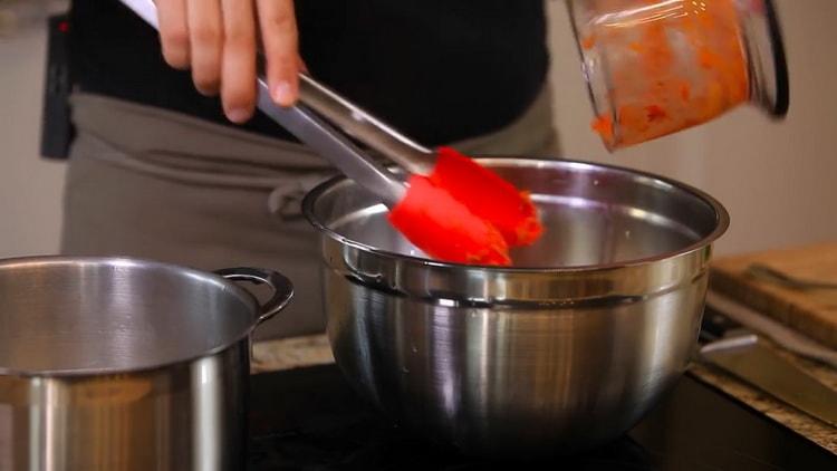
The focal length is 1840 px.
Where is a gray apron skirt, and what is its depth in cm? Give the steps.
Position in the image: (219, 194)
Edge pixels: (65, 198), (557, 154)
Span in pixels = sqrt((557 - 65)**2 + (198 - 154)**2) = 494 px
Physical span ~ 40.4 cm
Depth = focal length * physical span / span in pixels = 1840 * 40.4 / 494 = 150.5 cm
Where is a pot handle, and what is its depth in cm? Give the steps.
Position in the image: (260, 279)
Edge pixels: (223, 268), (289, 301)
Span in pixels = sqrt((289 - 223)**2 + (301 - 268)**2) = 74 px
Physical span ~ 4.3 cm
Depth = focal length * physical span / span in pixels = 1840 * 4.3 / 74 = 106.9 cm
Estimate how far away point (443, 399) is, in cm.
111.4
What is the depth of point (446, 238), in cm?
119.8
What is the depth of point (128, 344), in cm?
114.7
